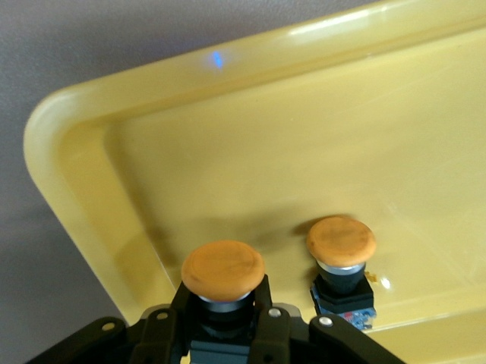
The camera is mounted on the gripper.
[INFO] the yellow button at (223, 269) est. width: 1.5 inches
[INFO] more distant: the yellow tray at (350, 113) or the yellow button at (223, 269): the yellow tray
